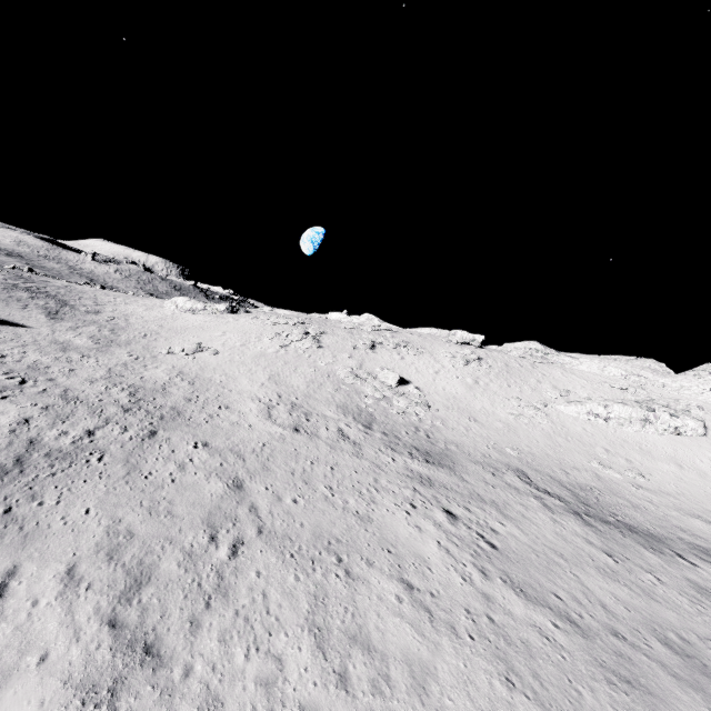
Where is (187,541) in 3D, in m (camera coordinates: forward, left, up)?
(12.41, 5.87, -6.49)

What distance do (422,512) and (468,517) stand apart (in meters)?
2.39

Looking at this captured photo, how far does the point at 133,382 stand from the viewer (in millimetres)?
27047

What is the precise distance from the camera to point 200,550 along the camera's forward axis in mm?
12156

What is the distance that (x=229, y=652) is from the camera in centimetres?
921

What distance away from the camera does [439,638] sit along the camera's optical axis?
10.5 metres

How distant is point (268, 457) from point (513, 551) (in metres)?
12.6

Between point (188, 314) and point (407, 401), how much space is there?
39.3 metres

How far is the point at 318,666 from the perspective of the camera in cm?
922

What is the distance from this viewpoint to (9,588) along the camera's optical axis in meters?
9.67

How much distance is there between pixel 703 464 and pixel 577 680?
29888 mm

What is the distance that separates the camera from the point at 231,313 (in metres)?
57.8

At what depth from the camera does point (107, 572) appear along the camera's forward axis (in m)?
10.7

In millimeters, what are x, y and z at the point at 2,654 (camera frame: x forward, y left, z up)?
(8172, 8108, -6882)

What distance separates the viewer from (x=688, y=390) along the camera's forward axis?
139 ft

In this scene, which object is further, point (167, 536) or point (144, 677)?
point (167, 536)

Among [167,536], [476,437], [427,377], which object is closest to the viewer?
[167,536]

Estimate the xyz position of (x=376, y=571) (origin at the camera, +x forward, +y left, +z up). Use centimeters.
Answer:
(1269, -73, -771)

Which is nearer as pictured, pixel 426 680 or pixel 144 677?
pixel 144 677

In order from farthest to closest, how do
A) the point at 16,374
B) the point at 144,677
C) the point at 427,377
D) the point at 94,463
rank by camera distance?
the point at 427,377, the point at 16,374, the point at 94,463, the point at 144,677

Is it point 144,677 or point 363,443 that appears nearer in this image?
point 144,677

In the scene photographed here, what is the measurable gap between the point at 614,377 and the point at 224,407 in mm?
48415

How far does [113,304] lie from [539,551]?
61.3 meters
